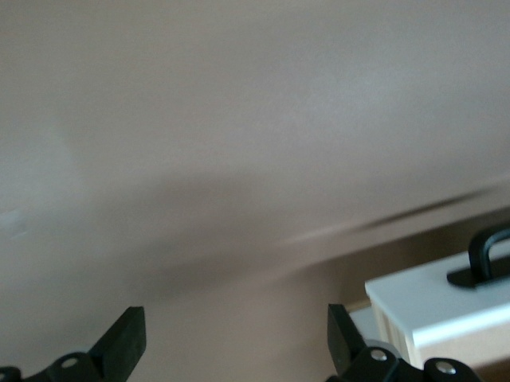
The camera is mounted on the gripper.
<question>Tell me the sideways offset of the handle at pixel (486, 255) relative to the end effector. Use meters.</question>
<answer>My estimate is 0.177 meters right.</answer>
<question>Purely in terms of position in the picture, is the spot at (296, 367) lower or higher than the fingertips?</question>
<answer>The spot at (296, 367) is lower in the picture.</answer>
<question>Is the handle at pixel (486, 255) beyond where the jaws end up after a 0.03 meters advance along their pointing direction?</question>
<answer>Yes</answer>
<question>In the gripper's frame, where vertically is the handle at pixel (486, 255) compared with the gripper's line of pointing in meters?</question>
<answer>0.013 meters up relative to the gripper axis.</answer>
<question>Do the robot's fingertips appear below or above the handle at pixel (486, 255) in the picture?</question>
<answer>In the picture, the robot's fingertips are below the handle at pixel (486, 255).</answer>
